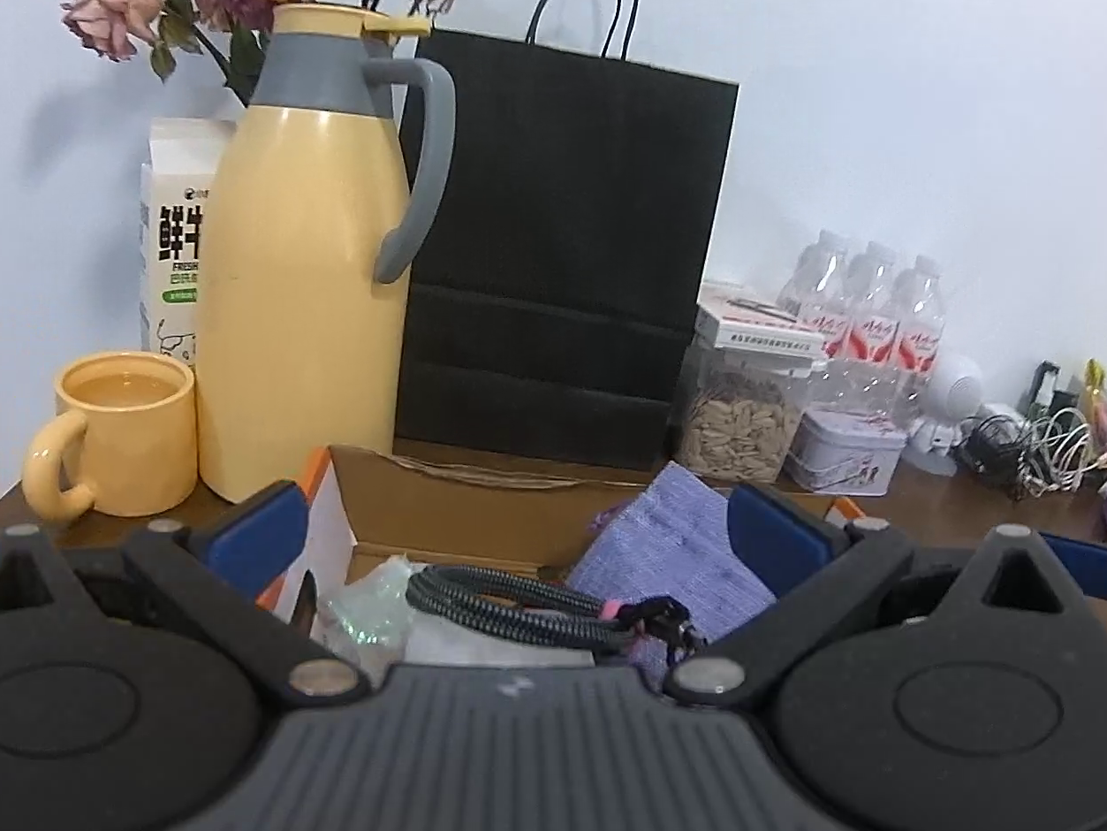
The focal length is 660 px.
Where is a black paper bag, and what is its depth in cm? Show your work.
Pixel: (560, 272)
Edges: (520, 458), (580, 54)
Apparent span = sqrt((580 - 520)^2 + (458 - 54)^2) = 408 px
Real span ≈ 33.0 cm
Distance = focal length * real span / apparent span = 660 * 33.0 / 408 = 53.4 cm
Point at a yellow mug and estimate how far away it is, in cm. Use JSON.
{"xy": [123, 430], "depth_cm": 33.4}
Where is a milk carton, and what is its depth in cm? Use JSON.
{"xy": [175, 246], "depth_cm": 42.9}
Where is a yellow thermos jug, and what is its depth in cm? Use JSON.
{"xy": [304, 299], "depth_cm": 36.0}
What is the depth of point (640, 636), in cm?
21.7
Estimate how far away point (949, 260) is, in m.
0.634
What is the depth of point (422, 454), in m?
0.523
